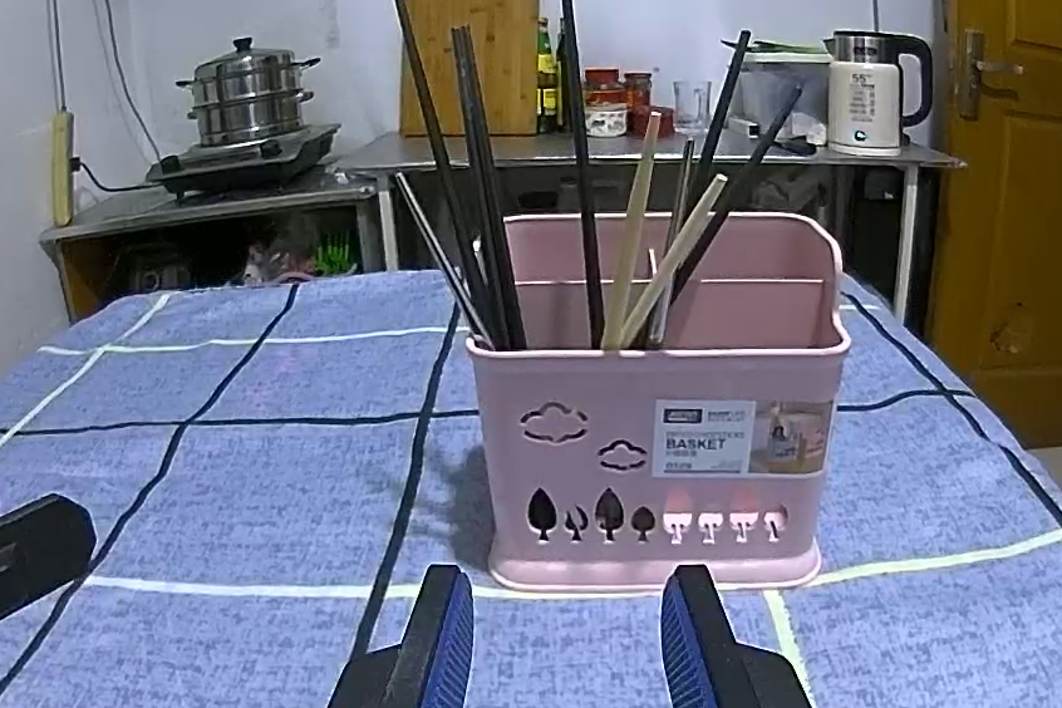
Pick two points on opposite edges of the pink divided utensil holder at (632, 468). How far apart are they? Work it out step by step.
True size ≈ 13.6 cm
Opposite edges: (479, 403), (835, 401)
Size in pixels = sqrt((835 - 479)^2 + (403 - 401)^2) = 356 px
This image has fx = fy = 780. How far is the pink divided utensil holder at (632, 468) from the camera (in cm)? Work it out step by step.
Distance from the camera = focal length * true size / size in pixels = 780 * 13.6 / 356 = 29.8 cm
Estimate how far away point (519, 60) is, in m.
1.583
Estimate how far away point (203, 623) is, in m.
0.305
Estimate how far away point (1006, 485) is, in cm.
35.7
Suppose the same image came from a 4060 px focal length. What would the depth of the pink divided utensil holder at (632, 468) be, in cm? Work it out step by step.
Distance from the camera = focal length * true size / size in pixels = 4060 * 13.6 / 356 = 155.1 cm
